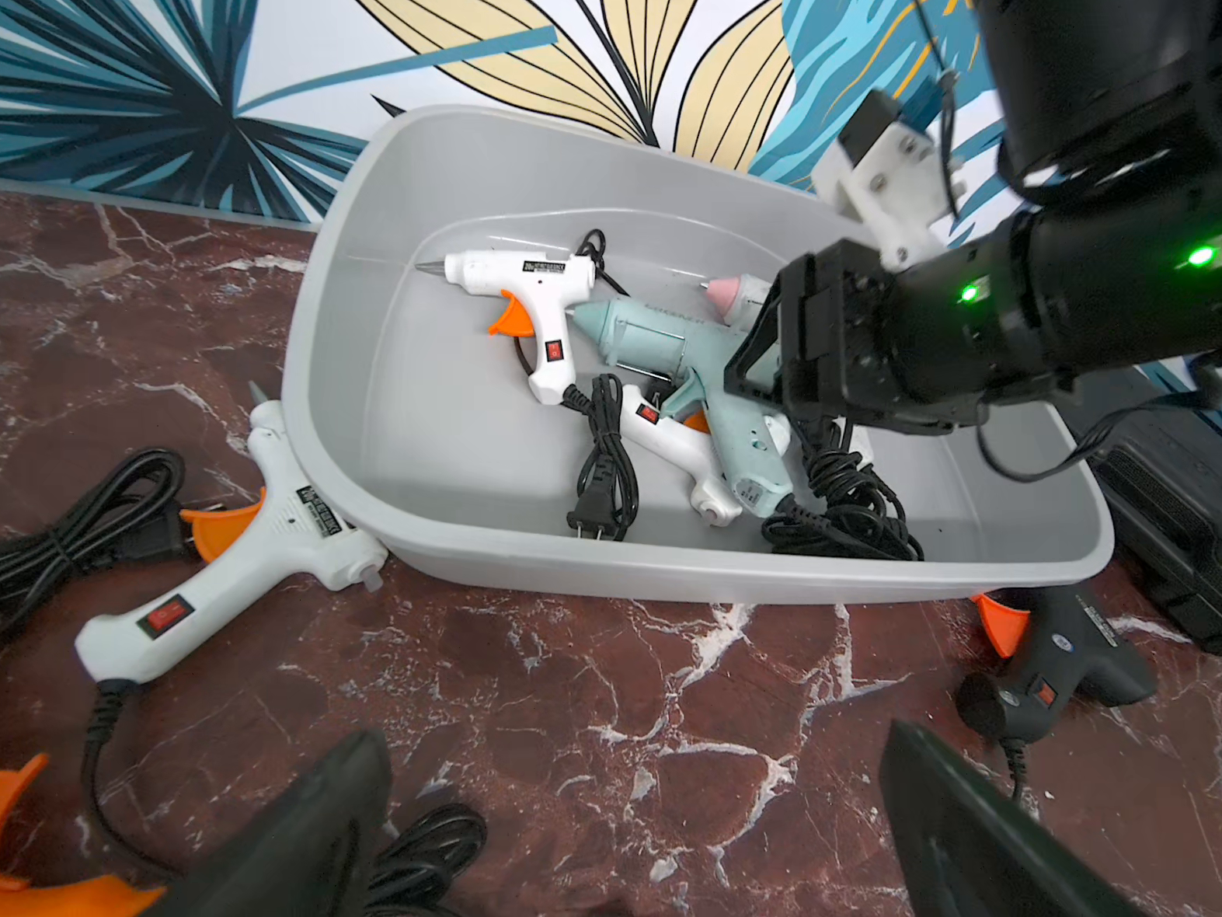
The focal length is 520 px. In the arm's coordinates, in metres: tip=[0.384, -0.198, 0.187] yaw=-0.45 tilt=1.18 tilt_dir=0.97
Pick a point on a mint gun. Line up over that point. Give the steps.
Mint gun: pixel (666, 334)
Spot straight below the gripper: (505, 836)
Gap right in the image: about 0.061 m
Gap up in the image: about 0.262 m
Image right, in the arm's axes = (cos(yaw), sin(yaw)) = (cos(-0.45), sin(-0.45)) = (0.900, -0.435)
Image up, in the arm's axes = (-sin(yaw), cos(yaw)) = (0.435, 0.900)
Move = gap right * image right + gap up * image up = 0.061 * (0.900, -0.435) + 0.262 * (0.435, 0.900) = (0.169, 0.209) m
New position = tip + move = (0.384, -0.198) + (0.169, 0.209) = (0.553, 0.011) m
Length of the move = sqrt(0.169^2 + 0.209^2) = 0.269 m
Lined up before moving (within 0.02 m)? 0.269 >= 0.02, so no
